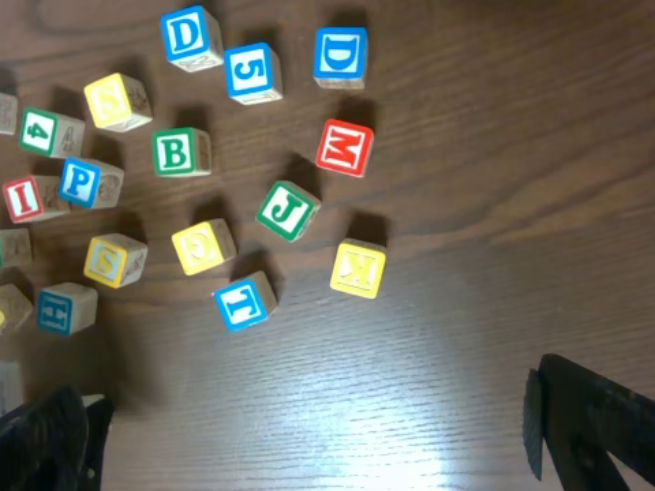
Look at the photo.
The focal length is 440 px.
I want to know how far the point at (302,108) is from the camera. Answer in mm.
304
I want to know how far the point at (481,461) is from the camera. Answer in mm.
317
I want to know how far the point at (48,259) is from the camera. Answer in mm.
348
